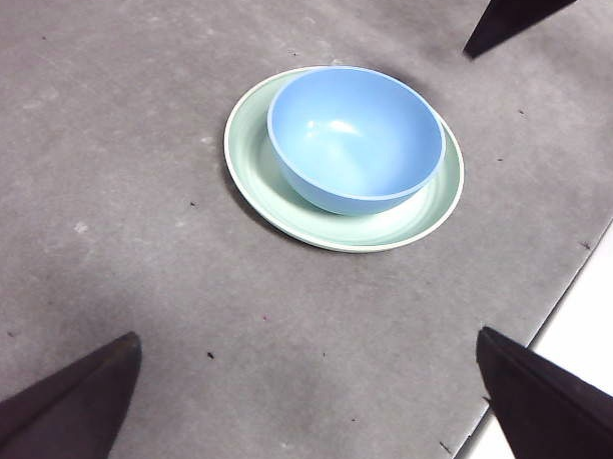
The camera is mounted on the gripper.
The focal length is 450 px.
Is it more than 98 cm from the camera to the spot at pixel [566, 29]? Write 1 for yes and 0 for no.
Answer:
0
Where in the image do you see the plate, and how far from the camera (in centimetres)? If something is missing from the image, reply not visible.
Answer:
[258, 177], 36.6 cm
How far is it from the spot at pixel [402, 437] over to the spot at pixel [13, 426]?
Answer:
Around 25.1 cm.
